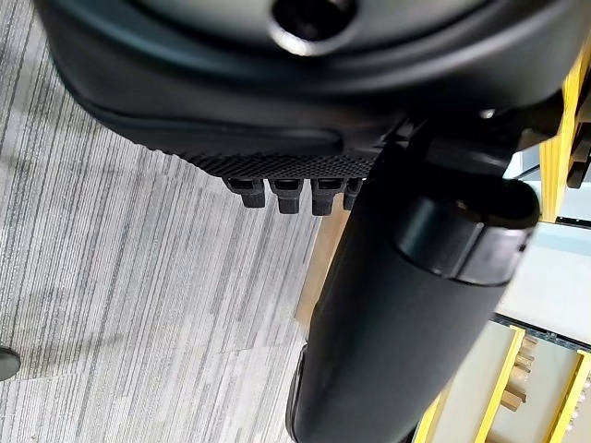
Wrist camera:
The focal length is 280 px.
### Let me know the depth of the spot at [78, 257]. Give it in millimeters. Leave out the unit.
538

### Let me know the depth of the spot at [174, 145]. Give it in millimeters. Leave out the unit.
72

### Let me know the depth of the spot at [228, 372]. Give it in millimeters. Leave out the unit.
819

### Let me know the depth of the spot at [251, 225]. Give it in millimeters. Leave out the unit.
752

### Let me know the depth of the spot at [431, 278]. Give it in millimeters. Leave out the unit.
62

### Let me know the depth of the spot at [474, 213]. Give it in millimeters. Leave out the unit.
55

